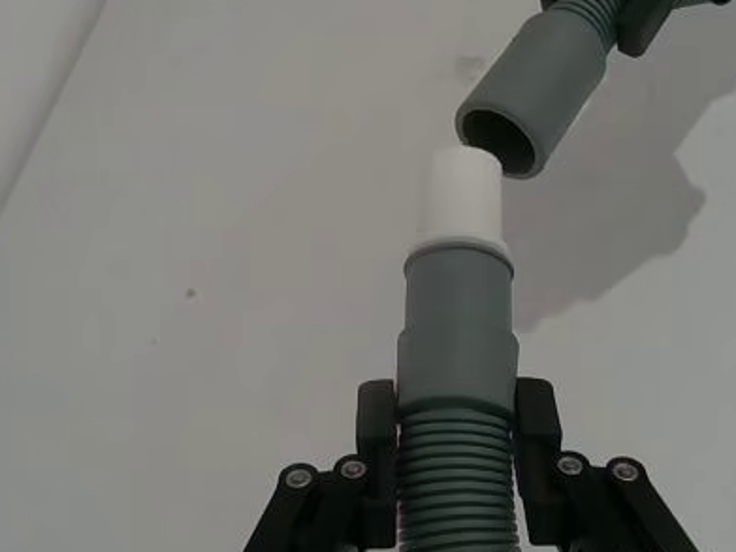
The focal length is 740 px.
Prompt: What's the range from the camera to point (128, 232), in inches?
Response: 15.2 in

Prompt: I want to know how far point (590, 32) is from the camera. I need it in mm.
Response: 194 mm

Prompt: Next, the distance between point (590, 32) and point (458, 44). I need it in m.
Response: 0.227 m

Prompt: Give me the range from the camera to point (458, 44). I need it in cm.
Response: 41.1 cm

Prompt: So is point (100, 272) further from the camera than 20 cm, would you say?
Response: Yep

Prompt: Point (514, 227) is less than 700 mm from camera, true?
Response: Yep

